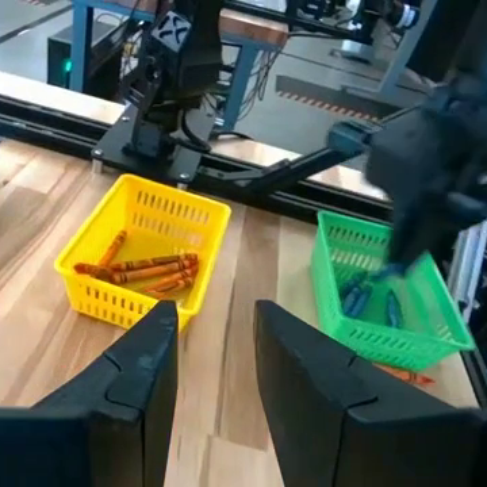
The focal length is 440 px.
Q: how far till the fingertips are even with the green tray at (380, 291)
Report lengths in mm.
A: 324 mm.
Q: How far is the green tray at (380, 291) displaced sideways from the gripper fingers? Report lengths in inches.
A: Right by 8.0 in.
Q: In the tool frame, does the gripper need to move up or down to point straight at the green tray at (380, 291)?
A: Down.
